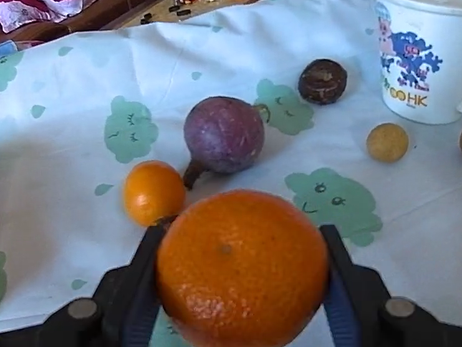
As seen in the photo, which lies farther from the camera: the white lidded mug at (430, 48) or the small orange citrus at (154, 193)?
the white lidded mug
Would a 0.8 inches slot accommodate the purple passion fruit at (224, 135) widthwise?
nope
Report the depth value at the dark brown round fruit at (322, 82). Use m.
~0.293 metres
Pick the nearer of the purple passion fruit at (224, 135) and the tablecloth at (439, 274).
the tablecloth
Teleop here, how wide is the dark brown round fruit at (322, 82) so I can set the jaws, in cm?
~3.7 centimetres
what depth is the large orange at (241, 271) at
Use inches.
~3.4 inches
